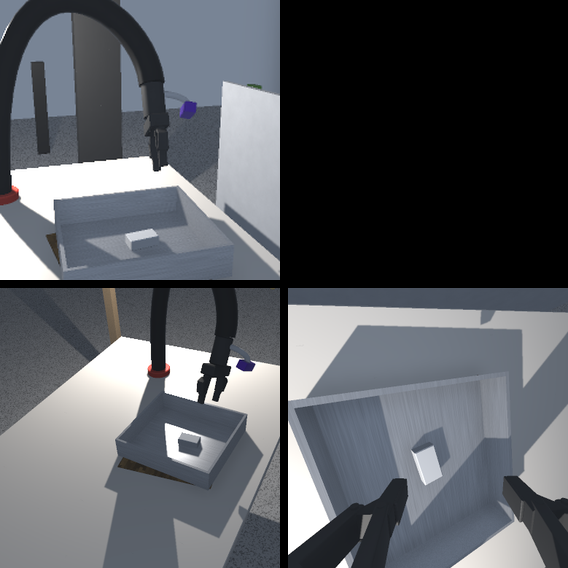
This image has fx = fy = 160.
<question>From the viewpoint of this shot, is the point at (x=298, y=338) under 5 in away?</question>
<answer>No</answer>
<question>Distance of the point at (x=466, y=440) from the lens?</question>
<answer>12.2 in</answer>
<question>Estimate the camera's range to the bin at (x=381, y=452).</question>
<answer>9.9 in</answer>
